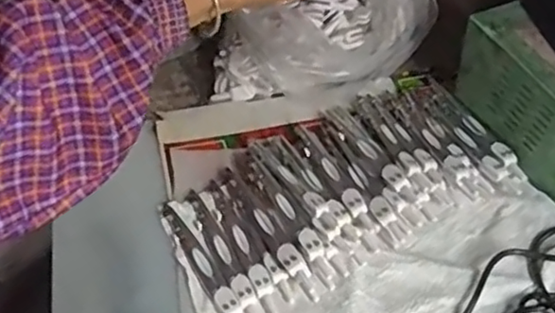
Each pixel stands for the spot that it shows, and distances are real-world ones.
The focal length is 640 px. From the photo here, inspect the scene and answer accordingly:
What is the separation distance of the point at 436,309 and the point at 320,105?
0.705ft

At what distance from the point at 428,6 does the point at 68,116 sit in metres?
0.377

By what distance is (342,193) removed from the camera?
0.516 meters

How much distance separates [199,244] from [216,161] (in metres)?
0.084

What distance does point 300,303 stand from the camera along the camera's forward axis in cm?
47.5

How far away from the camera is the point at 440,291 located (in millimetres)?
483

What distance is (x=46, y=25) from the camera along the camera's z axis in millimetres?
365

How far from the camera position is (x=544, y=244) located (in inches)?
19.74

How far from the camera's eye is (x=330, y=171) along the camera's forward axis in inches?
21.20

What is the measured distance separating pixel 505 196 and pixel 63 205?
13.68 inches

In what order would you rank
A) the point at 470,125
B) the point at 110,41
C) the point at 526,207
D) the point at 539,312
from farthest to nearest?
the point at 470,125 > the point at 526,207 > the point at 539,312 > the point at 110,41

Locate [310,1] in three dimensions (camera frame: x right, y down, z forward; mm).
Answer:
(30, -141, 568)

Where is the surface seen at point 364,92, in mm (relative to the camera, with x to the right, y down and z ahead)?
(83, -61, 600)

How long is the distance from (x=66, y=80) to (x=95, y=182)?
0.074 m

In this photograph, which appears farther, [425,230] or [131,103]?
[425,230]

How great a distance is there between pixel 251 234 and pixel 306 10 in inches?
8.17

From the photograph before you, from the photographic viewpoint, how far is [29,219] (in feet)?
1.277

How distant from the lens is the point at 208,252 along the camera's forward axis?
498mm

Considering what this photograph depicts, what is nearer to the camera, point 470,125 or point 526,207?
point 526,207

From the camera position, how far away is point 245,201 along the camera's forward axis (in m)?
0.525

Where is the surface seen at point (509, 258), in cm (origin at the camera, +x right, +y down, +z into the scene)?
(18.0, 7.9, 49.5)

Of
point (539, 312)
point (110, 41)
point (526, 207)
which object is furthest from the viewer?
point (526, 207)

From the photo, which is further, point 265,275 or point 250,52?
point 250,52
